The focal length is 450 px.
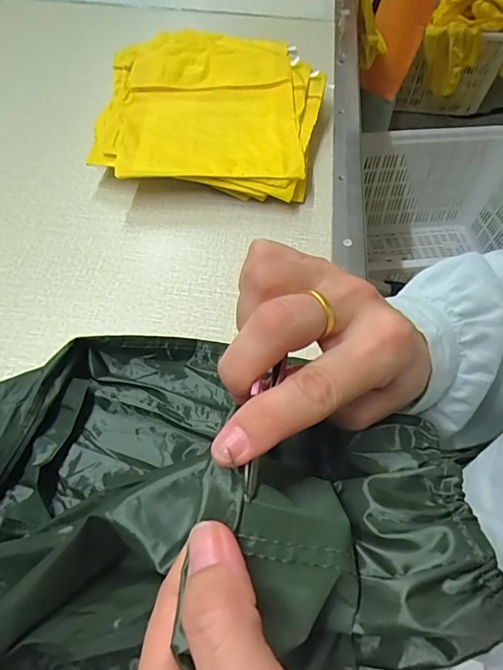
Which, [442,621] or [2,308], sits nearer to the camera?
[442,621]

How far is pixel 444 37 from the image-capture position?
2.166 m

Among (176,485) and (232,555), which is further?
(176,485)

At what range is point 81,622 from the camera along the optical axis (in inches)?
8.88

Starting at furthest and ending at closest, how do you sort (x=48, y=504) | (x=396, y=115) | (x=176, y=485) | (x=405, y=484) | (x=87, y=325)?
(x=396, y=115)
(x=87, y=325)
(x=48, y=504)
(x=176, y=485)
(x=405, y=484)

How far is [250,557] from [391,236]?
1877 mm

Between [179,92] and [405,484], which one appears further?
[179,92]

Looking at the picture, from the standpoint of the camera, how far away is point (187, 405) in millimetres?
464

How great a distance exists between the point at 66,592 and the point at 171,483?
3.40 inches

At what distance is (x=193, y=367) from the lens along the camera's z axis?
1.643ft

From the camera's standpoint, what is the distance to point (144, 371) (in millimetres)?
495

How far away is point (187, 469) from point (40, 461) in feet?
0.852

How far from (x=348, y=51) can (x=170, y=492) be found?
1007 millimetres

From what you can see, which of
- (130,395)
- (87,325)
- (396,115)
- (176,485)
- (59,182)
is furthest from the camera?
(396,115)

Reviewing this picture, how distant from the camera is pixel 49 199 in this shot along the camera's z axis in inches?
25.62

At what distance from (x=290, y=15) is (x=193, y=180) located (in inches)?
25.16

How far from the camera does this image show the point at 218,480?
0.148m

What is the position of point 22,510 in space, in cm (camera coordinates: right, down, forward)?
(-21.3, 16.4, 41.7)

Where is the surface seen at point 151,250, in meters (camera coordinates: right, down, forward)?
(-0.135, -0.114, 0.603)

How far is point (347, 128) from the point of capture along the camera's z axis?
776 mm

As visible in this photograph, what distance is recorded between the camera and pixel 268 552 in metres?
0.142

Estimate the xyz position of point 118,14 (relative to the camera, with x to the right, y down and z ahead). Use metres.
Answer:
(-0.285, -0.689, 0.962)

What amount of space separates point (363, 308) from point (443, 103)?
2.776 meters
